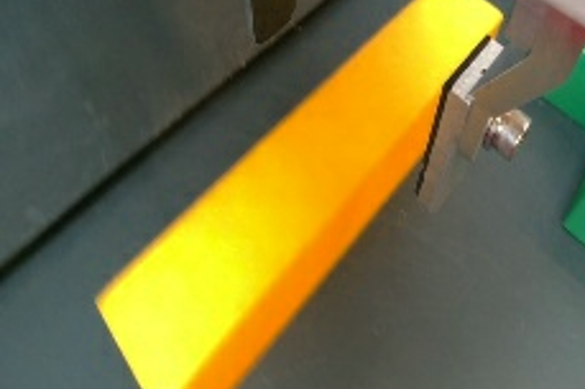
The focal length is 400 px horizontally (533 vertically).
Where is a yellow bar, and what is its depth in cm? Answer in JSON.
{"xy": [213, 293], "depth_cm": 13.0}
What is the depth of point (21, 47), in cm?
16.2
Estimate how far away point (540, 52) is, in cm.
9.1
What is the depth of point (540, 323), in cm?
16.7
